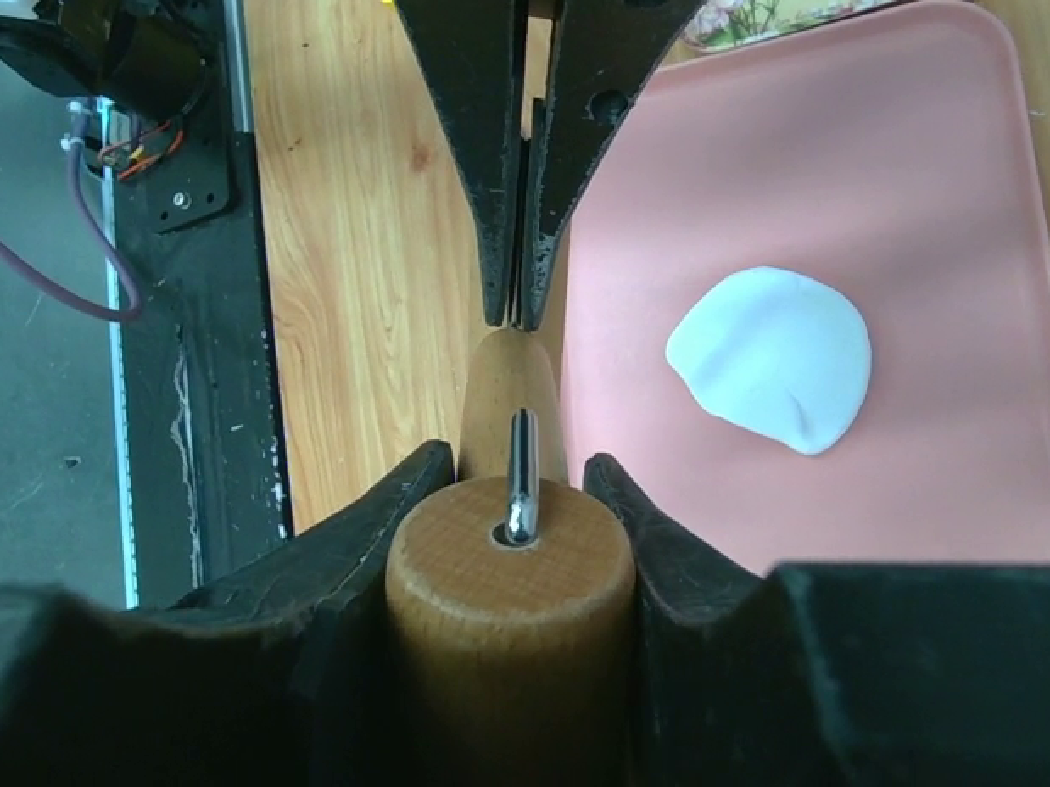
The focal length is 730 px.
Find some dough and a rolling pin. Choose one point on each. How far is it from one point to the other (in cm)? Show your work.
Dough: pixel (770, 346), depth ≈ 33.1 cm
Rolling pin: pixel (509, 557), depth ≈ 9.1 cm
Gap across the image ≈ 11.3 cm
Depth gap = 33.1 − 9.1 = 24.0 cm
Total distance = √(gap across the image² + depth gap²) = √(11.3² + 24.0²) = 26.5 cm
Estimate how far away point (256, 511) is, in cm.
43.4
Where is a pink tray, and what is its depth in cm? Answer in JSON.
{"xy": [820, 155], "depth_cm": 33.7}
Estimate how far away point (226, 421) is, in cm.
44.8
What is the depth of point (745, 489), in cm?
33.4
